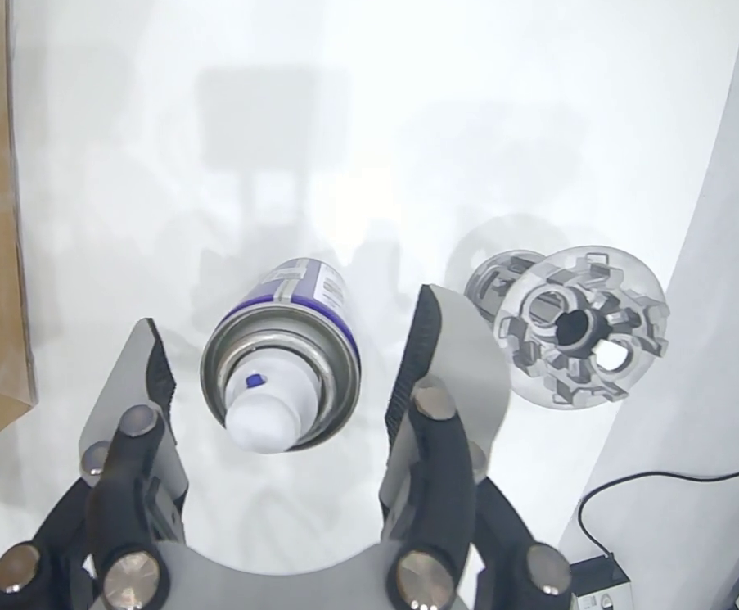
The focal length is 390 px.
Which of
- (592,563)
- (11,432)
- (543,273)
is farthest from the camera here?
(592,563)

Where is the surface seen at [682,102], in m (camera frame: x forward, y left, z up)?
(0.180, -0.133, 0.085)

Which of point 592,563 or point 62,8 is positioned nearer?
point 62,8

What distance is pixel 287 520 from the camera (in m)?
0.224

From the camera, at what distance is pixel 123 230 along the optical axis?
0.574ft

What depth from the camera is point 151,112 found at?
16.2 cm

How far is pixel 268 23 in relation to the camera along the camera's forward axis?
15.7 centimetres

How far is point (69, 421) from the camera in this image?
200mm

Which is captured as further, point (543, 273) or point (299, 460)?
point (299, 460)

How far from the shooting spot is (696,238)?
834 mm

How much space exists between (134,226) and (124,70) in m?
0.072

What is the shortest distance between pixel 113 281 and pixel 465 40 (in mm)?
198

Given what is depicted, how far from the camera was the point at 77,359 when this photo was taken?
0.191 metres

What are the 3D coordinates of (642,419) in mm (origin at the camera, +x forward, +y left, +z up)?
(903, -557, -243)

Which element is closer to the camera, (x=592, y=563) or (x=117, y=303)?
(x=117, y=303)

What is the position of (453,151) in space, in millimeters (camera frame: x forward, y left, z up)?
(178, -35, 65)

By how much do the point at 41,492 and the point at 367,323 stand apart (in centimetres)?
22.8

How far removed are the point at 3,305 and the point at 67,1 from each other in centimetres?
15.0

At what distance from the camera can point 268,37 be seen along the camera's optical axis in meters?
0.158

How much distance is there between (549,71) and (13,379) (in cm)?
29.7

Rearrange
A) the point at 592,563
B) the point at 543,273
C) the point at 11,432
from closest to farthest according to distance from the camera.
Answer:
the point at 543,273
the point at 11,432
the point at 592,563

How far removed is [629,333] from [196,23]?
8.11 inches

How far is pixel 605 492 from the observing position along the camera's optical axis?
0.931m
